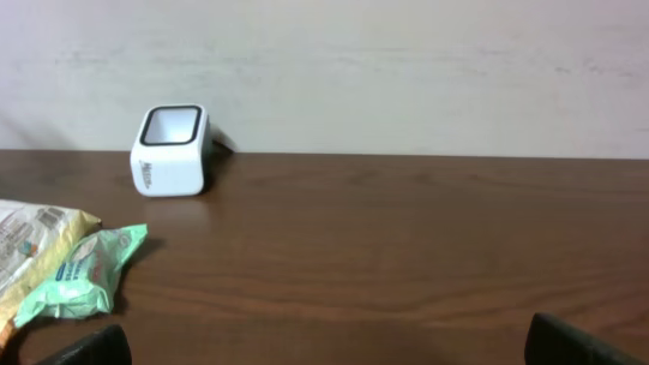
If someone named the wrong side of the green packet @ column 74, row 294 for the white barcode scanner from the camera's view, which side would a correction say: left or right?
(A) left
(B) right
(B) right
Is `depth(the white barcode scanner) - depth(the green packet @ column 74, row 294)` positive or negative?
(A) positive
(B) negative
(A) positive
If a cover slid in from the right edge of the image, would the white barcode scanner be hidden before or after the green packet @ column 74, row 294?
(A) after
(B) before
(B) before
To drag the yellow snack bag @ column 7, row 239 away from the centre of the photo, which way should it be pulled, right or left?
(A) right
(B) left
(B) left
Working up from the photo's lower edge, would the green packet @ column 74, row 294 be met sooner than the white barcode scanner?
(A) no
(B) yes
(B) yes
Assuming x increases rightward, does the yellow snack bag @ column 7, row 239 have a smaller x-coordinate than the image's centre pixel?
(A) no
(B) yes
(B) yes
